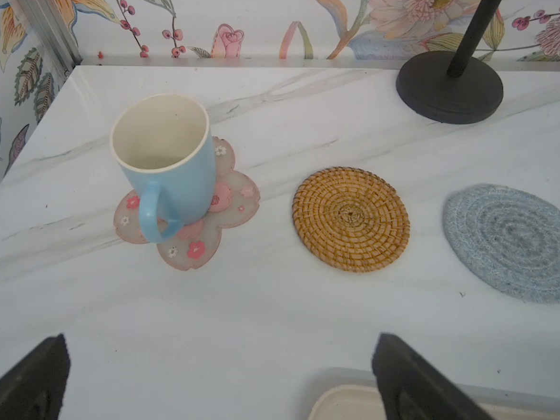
- The bare marble table at pixel (215, 315) or the rattan coaster at pixel (351, 219): which one is nearer the camera?
A. the bare marble table
B. the rattan coaster
- A. the bare marble table
- Determine whether the spot at (163, 6) is located at a distance greater than 90 cm from the camera.
A. No
B. Yes
- A. No
- From this vantage point, how far off is the grey-blue crocheted coaster at pixel (516, 241)?
A. 16.2 cm
B. 23.0 cm
C. 32.8 cm
D. 46.7 cm
- C. 32.8 cm
- Estimate the true distance between the grey-blue crocheted coaster at pixel (516, 241) and the rattan coaster at pixel (351, 219).
A. 5.3 cm
B. 13.7 cm
C. 21.9 cm
D. 8.5 cm
- B. 13.7 cm
- Could you estimate how far the pink flower coaster at pixel (204, 221) is from the camera?
A. 32.4 cm
B. 46.9 cm
C. 15.5 cm
D. 22.5 cm
- A. 32.4 cm
